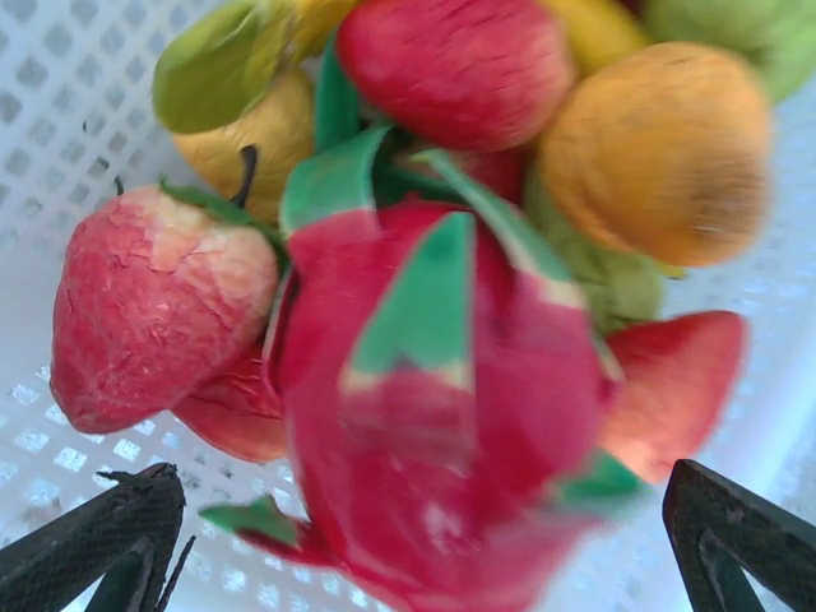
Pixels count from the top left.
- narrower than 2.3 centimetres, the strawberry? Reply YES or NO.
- NO
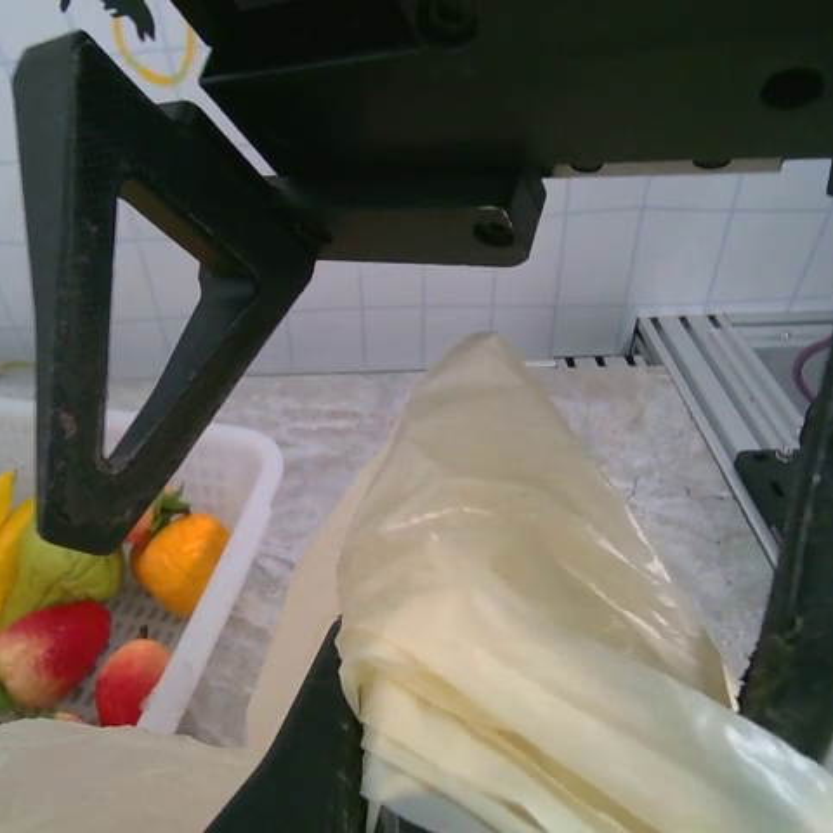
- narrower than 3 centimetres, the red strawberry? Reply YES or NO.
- NO
